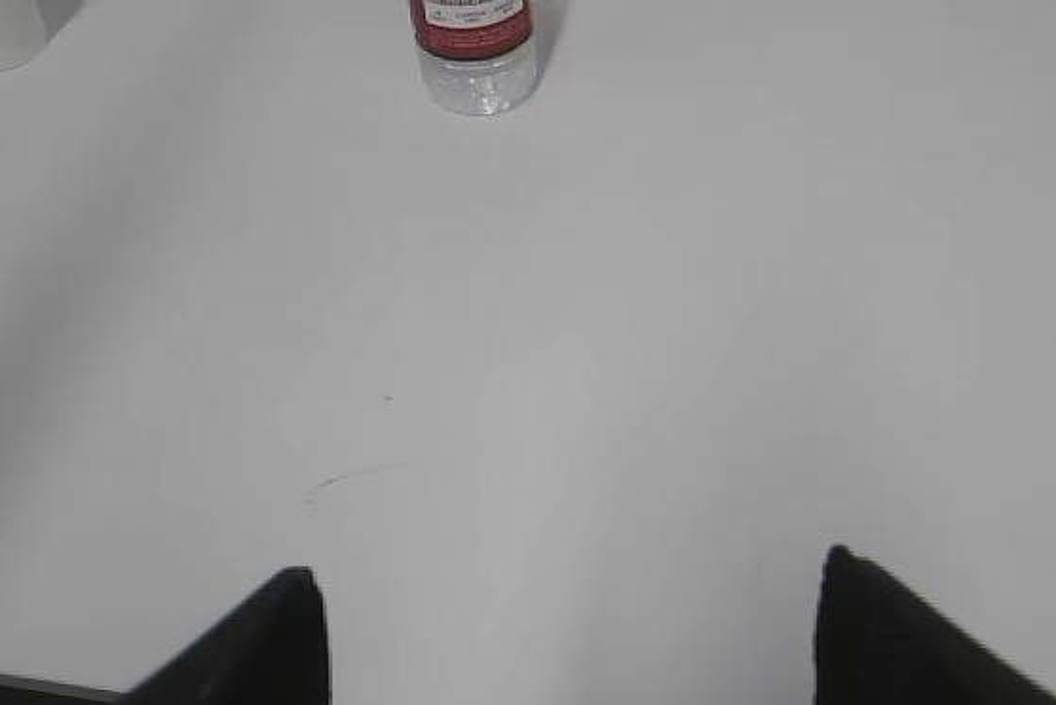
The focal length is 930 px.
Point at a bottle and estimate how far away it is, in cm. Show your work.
Pixel: (475, 42)
Edges: (420, 57), (536, 57)
Size in pixels = 536 - 420 = 116 px
True size ~ 6.0 cm
Depth = focal length * true size / size in pixels = 930 * 6.0 / 116 = 48.1 cm
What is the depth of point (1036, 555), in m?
0.350
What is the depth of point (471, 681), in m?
0.329
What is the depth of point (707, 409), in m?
0.391
